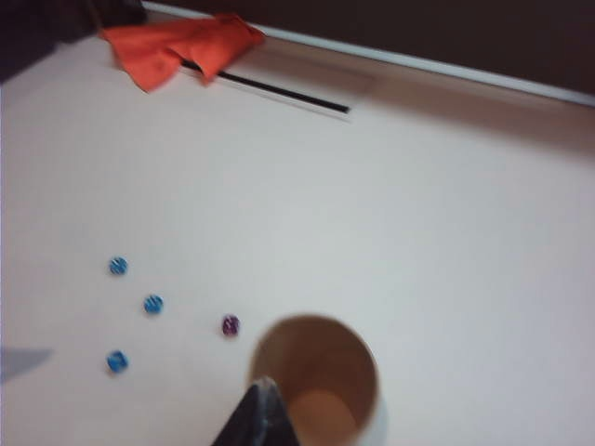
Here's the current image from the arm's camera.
In standard pixel coordinates, does the purple dice at column 231, row 325 have a larger x-coordinate than the paper cup? no
To widen the gap between the paper cup and the purple dice at column 231, row 325 by moving only the paper cup, should it be shoved right or left in the image? right
